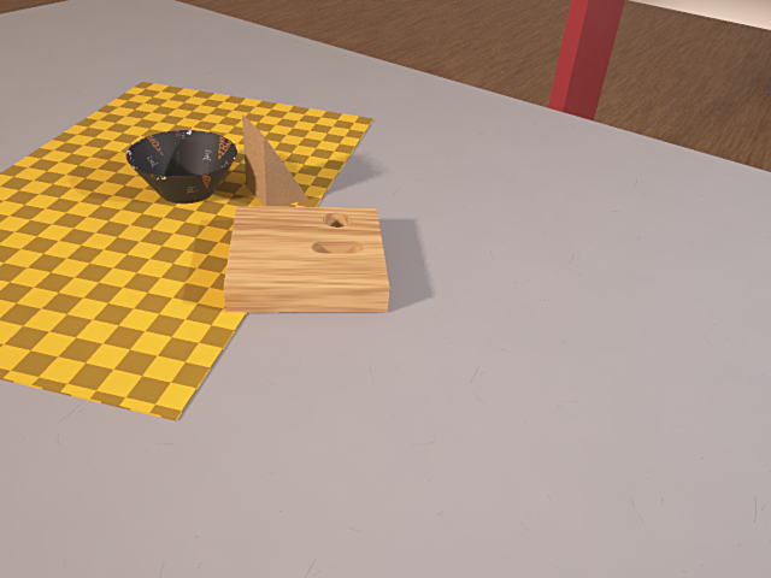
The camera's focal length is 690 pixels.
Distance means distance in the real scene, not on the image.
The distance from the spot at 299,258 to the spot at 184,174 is 0.20 metres.
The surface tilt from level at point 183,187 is 59°.
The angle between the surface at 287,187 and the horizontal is 90°.
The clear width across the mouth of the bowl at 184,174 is 0.09 metres.
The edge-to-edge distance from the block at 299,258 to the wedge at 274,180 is 0.03 metres.
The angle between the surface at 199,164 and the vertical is 33°.
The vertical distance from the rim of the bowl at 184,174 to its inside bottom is 0.03 metres.
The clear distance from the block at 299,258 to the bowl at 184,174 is 0.04 metres.
